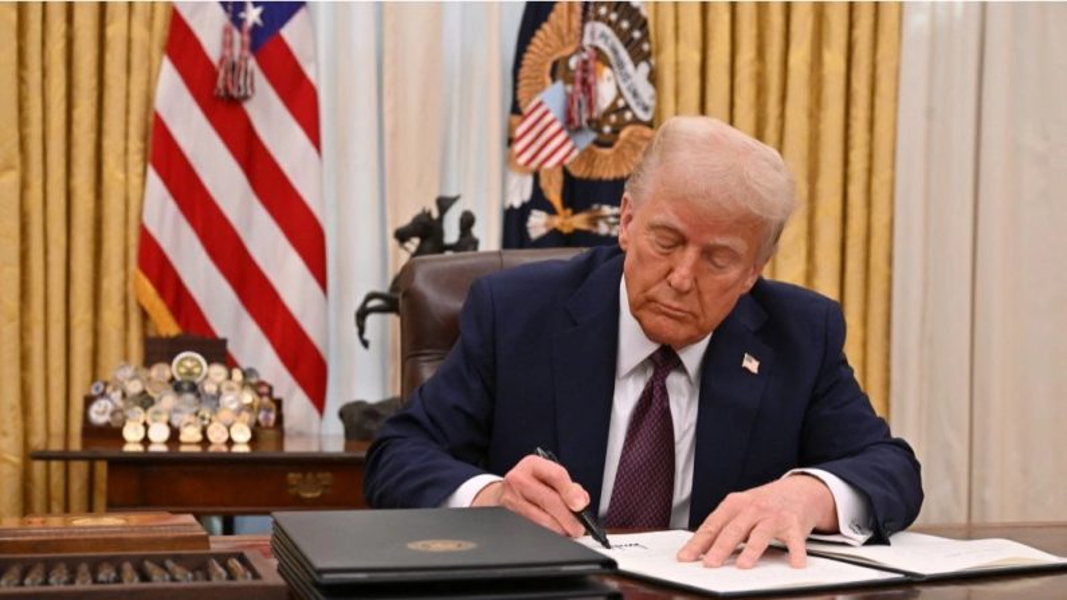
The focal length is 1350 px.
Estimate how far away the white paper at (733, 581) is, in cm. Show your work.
Endpoints: (580, 540), (906, 579)
Actual size ≈ 39.0 cm
Size in the image = √((906 - 580)² + (579 - 540)²) = 328 px
Distance = focal length · actual size / size in the image = 1350 · 39.0 / 328 = 160.5 cm
